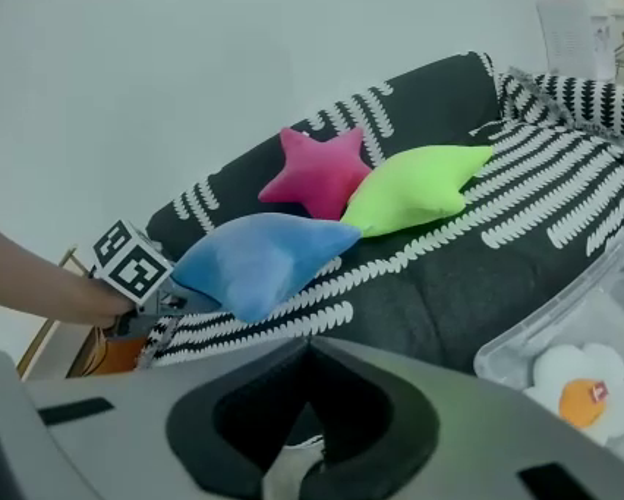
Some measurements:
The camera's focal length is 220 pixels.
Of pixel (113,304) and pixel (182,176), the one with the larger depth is pixel (182,176).
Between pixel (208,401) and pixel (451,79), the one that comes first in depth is pixel (208,401).
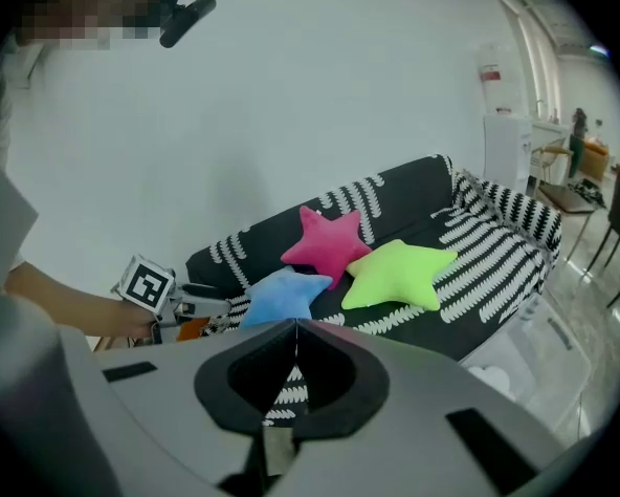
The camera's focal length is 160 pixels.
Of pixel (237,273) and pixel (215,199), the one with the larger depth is pixel (237,273).
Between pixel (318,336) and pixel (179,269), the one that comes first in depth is pixel (318,336).
